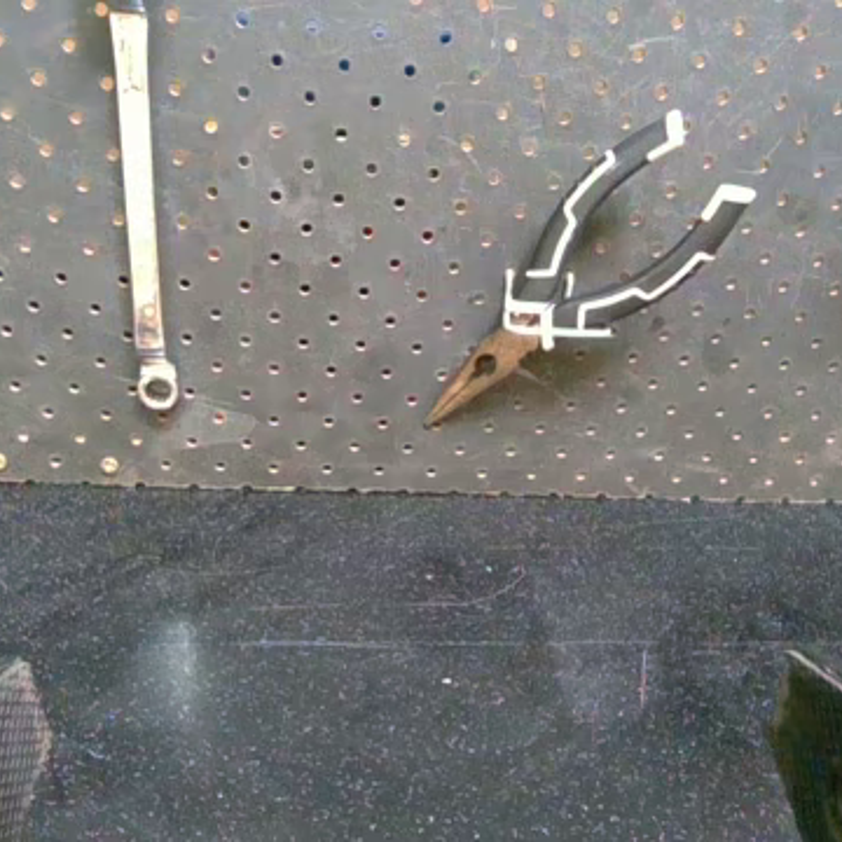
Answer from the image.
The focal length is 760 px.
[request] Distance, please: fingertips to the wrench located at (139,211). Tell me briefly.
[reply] It's 263 millimeters.
